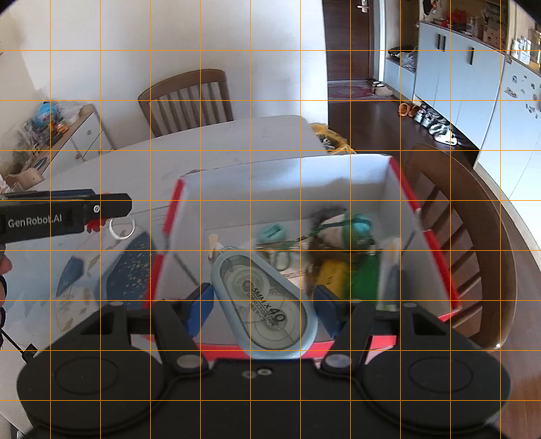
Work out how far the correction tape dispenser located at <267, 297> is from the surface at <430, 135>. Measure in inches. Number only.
93.5
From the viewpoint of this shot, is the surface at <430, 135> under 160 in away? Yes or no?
yes
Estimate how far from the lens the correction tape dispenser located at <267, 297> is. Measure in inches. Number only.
5.1
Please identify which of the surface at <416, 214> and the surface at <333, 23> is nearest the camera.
surface at <416, 214>
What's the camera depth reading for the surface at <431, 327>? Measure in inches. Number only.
2.7
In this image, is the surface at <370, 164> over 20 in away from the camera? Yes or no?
no
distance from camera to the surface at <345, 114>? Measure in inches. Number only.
82.1
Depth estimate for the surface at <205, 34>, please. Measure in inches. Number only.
35.5
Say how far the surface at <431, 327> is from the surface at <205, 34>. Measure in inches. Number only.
52.1
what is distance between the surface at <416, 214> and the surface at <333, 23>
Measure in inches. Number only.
116.0
